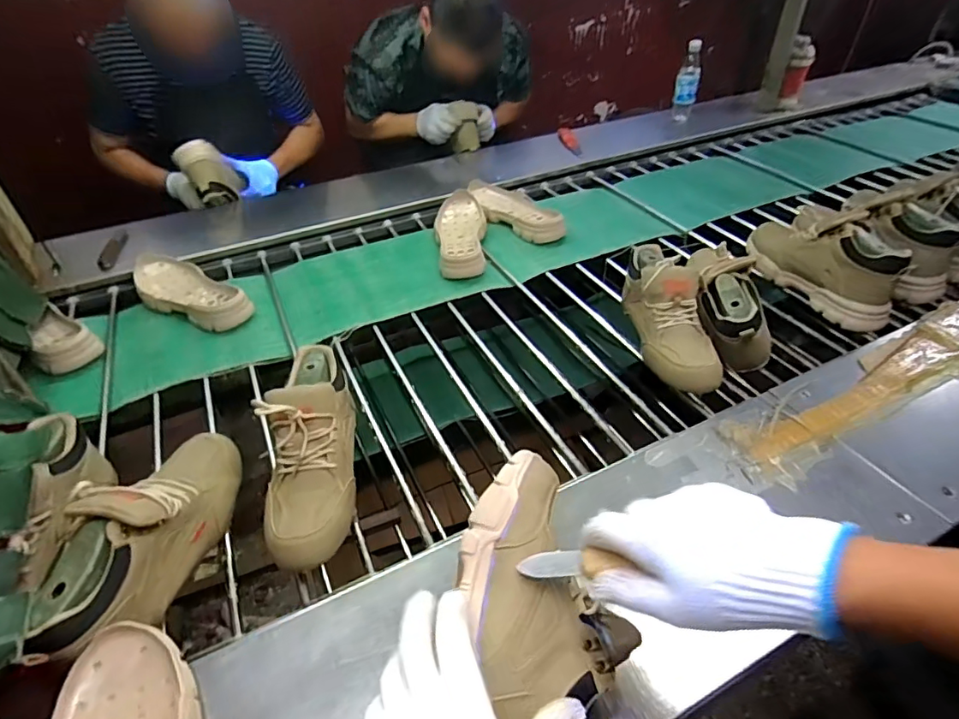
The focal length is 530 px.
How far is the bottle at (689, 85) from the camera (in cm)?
150.2
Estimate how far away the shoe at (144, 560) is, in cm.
54.2
